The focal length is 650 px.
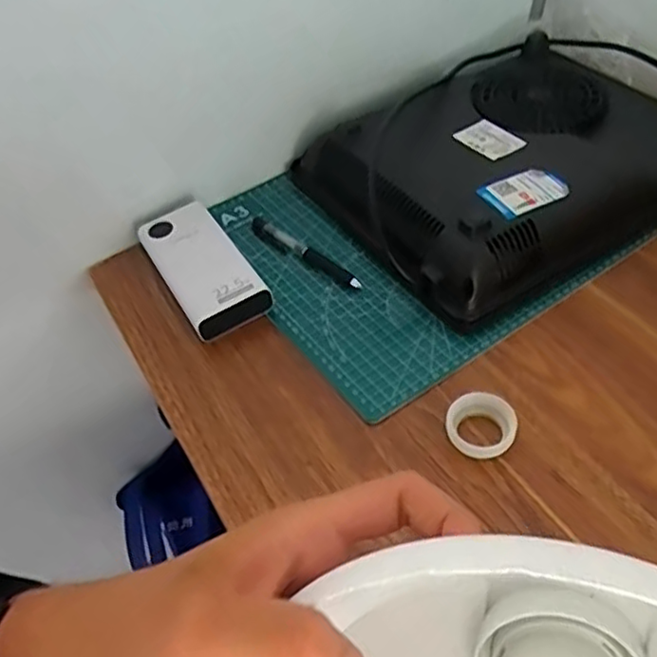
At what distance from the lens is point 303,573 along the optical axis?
203 mm

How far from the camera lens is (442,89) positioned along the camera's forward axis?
2.160ft

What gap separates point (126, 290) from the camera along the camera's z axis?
57.1cm

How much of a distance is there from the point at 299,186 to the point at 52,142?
28.0 cm

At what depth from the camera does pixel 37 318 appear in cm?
61.6

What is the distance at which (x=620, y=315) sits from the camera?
51.1 centimetres

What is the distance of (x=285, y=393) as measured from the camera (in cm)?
48.7

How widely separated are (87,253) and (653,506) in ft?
1.586

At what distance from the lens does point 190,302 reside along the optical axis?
21.14 inches

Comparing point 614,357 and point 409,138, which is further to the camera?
point 409,138

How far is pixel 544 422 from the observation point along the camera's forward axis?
0.455 m

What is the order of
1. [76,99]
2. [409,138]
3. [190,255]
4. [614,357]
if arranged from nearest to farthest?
[76,99]
[614,357]
[190,255]
[409,138]

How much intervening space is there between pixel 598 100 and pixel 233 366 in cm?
42.4

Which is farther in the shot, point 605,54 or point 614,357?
point 605,54

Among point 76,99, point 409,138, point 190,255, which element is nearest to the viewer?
point 76,99

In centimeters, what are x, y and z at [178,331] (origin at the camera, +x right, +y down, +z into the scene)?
(-12.3, 0.3, 53.6)

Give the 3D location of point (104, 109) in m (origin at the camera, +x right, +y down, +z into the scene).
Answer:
(-0.149, -0.146, 0.436)

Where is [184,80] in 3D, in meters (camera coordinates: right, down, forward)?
(-0.108, -0.186, 0.489)

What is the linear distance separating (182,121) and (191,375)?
0.205m

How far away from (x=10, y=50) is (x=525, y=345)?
1.259 ft

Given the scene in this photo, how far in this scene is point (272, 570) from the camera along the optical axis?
20.0 cm

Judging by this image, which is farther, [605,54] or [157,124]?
[605,54]

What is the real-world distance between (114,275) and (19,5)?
33.2 cm
